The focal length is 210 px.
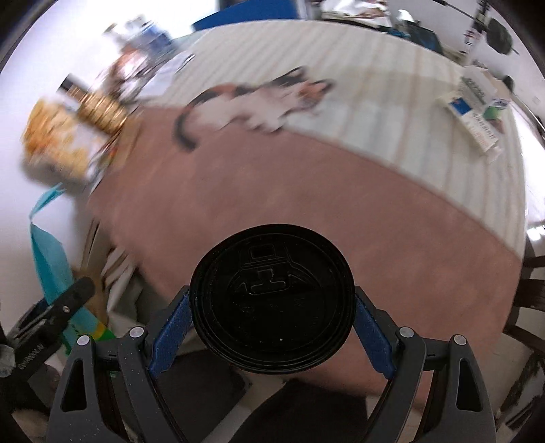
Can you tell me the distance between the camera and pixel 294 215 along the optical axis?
10.07 inches

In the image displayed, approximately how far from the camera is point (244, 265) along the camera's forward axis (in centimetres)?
10.9

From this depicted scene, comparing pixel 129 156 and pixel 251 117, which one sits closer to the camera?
pixel 251 117

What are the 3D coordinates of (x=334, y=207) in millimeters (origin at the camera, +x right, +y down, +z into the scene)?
(75, -29, 245)

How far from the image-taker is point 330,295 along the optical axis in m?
0.102

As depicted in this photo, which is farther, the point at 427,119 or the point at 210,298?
the point at 427,119

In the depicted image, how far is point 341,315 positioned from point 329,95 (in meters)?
0.318

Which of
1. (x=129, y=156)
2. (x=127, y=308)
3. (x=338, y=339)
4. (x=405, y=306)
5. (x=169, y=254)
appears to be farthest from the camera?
(x=127, y=308)

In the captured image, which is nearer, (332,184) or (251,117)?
(332,184)

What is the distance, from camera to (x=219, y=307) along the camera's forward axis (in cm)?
10.3

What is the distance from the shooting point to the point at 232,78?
0.338 metres

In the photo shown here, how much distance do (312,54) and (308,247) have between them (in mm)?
416

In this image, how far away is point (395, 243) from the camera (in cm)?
21.9

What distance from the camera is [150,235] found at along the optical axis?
314 millimetres

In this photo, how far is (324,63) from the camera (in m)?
0.292

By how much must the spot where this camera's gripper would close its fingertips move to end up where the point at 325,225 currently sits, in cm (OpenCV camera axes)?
(6.2, -4.5, 11.5)

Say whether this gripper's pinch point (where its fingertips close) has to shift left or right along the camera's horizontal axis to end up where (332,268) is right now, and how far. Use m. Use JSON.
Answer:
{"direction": "right", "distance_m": 0.031}

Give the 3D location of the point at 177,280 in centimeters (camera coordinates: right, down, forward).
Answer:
(-14.0, 7.2, 28.5)

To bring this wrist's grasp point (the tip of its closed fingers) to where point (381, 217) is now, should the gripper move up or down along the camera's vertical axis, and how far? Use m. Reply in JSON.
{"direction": "up", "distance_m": 0.053}

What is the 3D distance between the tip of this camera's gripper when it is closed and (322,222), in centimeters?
13.9

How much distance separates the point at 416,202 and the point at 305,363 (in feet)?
0.765

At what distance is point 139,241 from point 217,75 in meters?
0.376

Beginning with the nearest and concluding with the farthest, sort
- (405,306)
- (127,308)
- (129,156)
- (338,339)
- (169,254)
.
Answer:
(338,339), (405,306), (169,254), (129,156), (127,308)

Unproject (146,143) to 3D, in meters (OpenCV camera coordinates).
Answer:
(-0.270, -0.191, 0.366)

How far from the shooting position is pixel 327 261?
10.6 cm

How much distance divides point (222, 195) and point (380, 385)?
0.341 m

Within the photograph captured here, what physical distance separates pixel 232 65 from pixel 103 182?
1.378 feet
